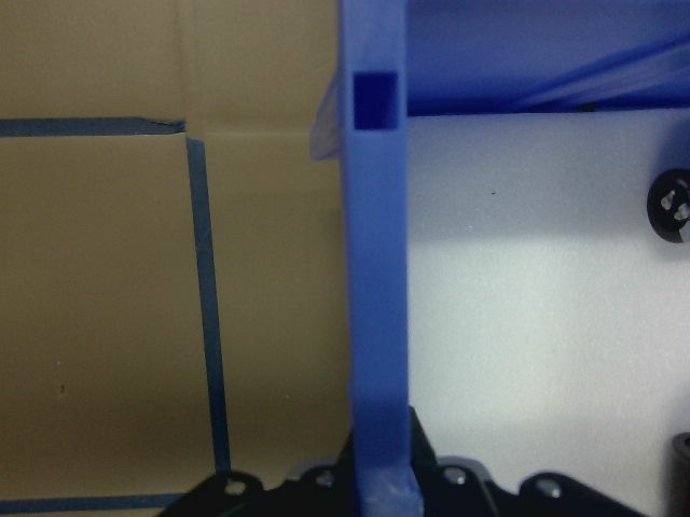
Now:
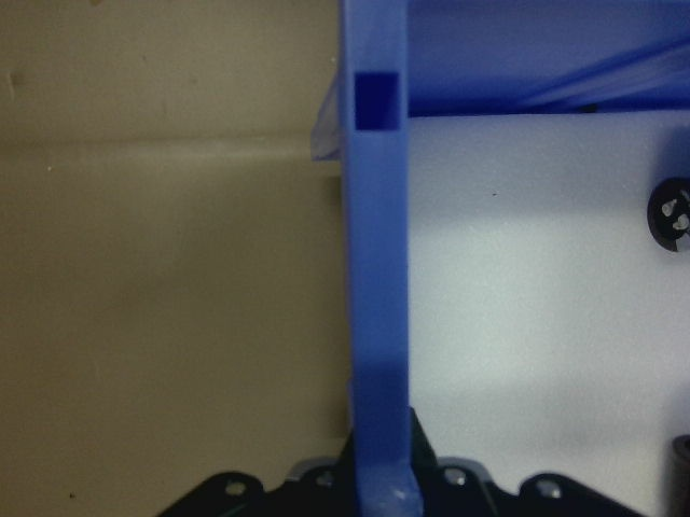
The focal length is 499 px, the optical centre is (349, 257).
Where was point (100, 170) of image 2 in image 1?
out of view
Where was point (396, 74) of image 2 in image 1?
moved
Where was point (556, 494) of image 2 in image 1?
on the gripper
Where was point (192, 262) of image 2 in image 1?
out of view
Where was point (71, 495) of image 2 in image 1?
out of view
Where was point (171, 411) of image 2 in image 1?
out of view
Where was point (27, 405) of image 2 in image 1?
out of view
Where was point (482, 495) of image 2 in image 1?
on the gripper
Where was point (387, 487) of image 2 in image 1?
moved
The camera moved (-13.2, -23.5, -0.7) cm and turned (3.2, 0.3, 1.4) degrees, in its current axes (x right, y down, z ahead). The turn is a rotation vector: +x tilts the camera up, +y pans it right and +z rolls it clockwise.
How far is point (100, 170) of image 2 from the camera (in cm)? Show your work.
Match in image 1: out of view, so can't triangulate
Depth ≈ 25.4 cm
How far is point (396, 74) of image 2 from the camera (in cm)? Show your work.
Match in image 1: it moved, so can't triangulate
Depth ≈ 9.2 cm
